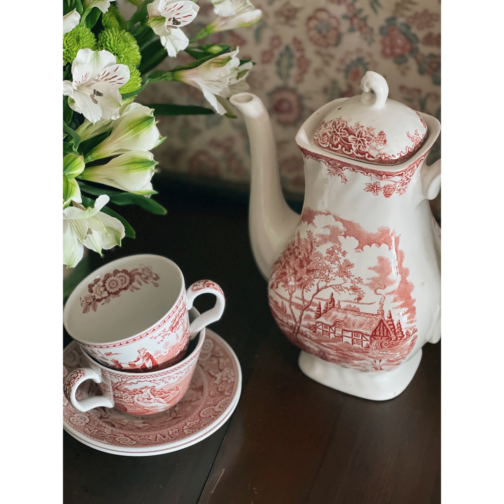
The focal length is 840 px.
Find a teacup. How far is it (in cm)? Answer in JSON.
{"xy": [137, 313], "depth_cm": 64.5}
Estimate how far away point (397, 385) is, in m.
0.63
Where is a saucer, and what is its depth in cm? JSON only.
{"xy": [168, 423], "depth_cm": 60.8}
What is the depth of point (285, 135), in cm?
76.6
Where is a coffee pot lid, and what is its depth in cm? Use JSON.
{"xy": [372, 126], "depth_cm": 53.4}
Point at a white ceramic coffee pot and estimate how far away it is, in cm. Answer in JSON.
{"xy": [351, 238], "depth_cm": 56.3}
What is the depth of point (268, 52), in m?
0.72
